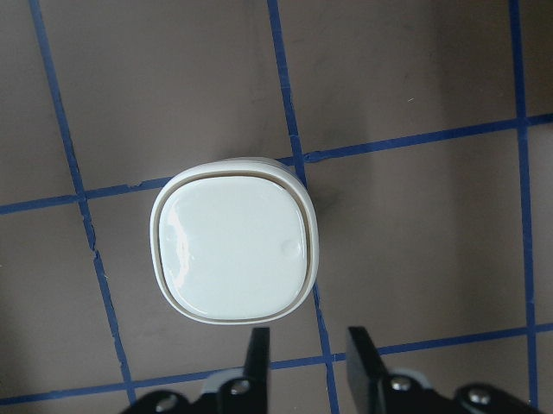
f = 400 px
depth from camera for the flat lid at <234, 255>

Around 30.8 cm

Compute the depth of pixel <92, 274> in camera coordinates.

Around 45.9 cm

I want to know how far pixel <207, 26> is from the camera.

Around 40.5 cm

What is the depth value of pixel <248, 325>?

Around 47.1 cm

